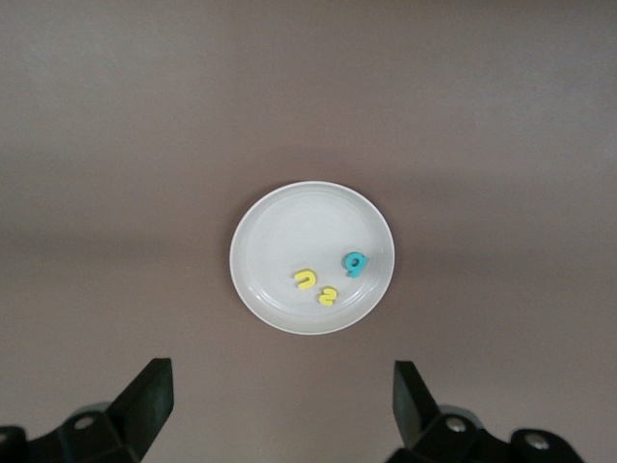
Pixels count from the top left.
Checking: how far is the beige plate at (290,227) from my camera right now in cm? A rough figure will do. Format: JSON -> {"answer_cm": 46}
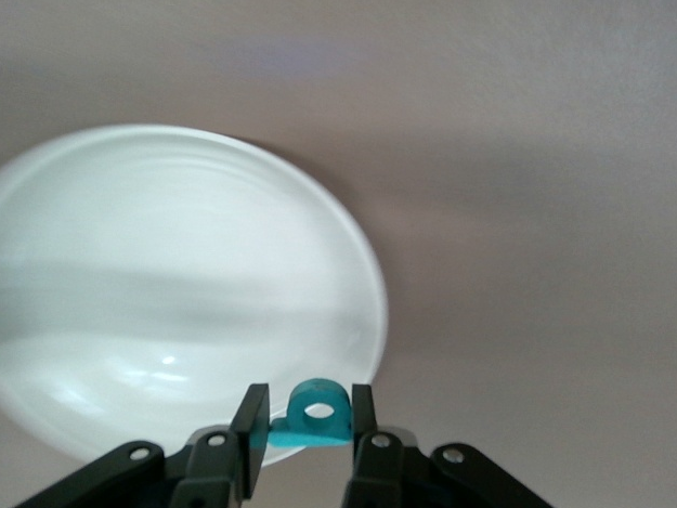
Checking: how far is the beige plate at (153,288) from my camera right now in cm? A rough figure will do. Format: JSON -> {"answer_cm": 21}
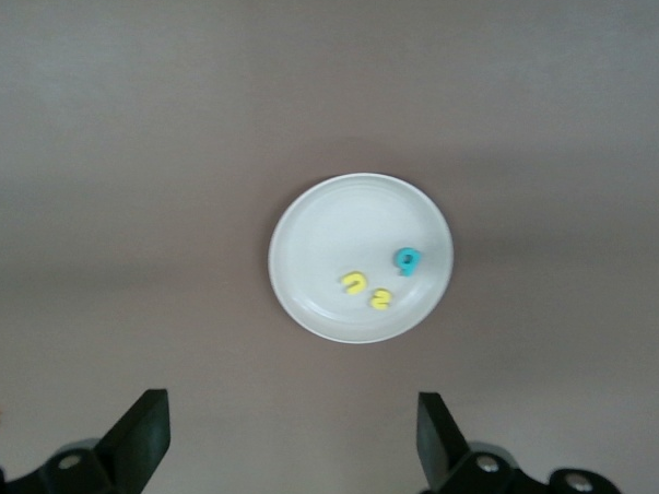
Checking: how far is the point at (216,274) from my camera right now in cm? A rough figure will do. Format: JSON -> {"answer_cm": 48}
